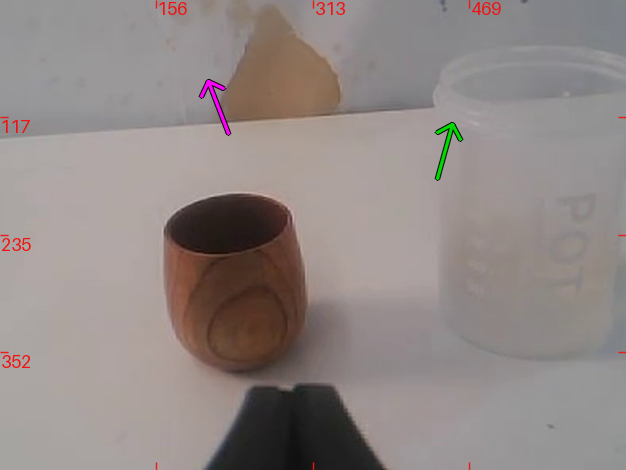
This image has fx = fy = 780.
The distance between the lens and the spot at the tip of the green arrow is 37.5 centimetres.
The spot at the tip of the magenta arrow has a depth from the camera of 71.4 centimetres.
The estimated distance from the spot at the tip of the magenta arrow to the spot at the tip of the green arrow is 38.6 centimetres.
